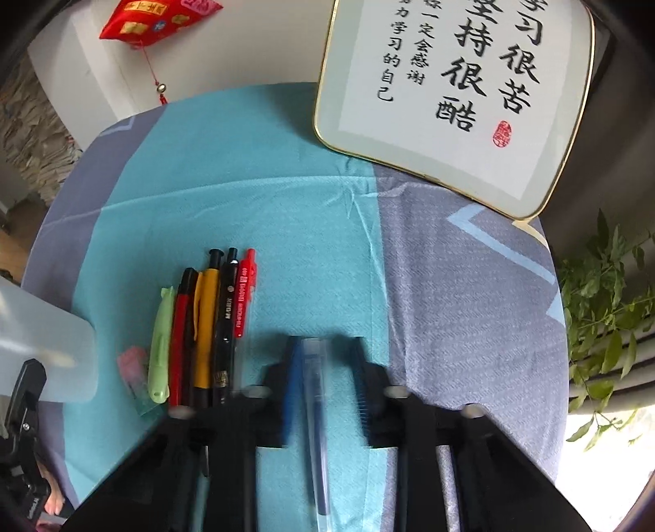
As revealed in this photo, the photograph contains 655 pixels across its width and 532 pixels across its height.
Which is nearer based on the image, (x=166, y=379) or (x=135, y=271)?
(x=166, y=379)

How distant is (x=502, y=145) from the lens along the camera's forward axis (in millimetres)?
125

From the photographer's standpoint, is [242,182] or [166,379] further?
[242,182]

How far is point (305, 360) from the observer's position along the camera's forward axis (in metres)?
0.124

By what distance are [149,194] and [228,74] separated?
0.393 m

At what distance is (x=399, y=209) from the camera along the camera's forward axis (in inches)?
6.16

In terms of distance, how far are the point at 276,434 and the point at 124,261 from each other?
0.168 m

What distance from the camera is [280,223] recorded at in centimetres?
15.3

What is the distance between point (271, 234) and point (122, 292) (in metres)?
0.118

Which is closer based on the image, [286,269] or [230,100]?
[286,269]

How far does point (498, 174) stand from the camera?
0.139 m

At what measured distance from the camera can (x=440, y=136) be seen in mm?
140

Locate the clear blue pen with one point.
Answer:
(315, 413)

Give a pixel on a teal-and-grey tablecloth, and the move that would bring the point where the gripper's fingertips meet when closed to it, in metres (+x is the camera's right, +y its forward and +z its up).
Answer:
[287,184], offset (-0.028, 0.035, 0.102)

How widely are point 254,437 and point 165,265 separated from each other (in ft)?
0.426

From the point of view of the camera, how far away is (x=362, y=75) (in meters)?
0.130

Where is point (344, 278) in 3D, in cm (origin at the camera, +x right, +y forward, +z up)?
(1.0, 14.0, 0.1)

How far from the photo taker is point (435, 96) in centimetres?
12.3

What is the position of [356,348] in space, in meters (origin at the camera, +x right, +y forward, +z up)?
(0.014, 0.112, -0.032)
